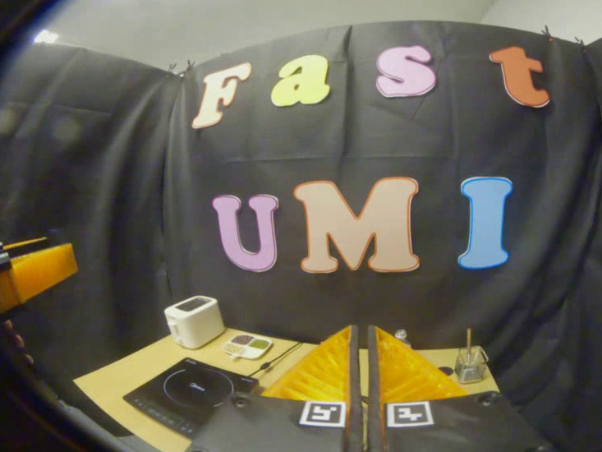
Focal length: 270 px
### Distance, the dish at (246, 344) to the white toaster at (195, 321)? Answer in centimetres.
Around 21.0 cm.

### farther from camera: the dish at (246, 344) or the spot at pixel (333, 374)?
The more distant is the dish at (246, 344).

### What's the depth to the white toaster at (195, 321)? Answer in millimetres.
It's about 842 mm away.

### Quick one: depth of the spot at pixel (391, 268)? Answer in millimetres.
Estimated at 762 mm.

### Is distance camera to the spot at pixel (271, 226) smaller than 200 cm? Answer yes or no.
Yes.

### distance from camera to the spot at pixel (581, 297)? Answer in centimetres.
It's about 46.8 cm away.

